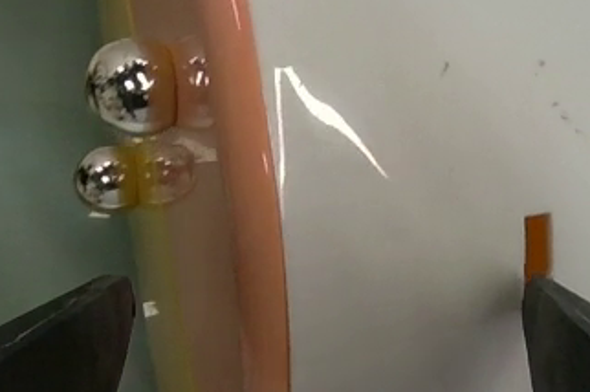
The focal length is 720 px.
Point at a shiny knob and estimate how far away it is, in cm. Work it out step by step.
Pixel: (129, 87)
Edge pixels: (131, 39), (131, 134)
Size in the image = 134 − 39 = 95 px
True size ≈ 2.1 cm
Depth = focal length × true size ÷ size in the image = 720 × 2.1 ÷ 95 = 15.9 cm
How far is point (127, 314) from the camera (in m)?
0.15
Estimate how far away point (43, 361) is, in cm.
10.8
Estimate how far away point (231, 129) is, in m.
0.13
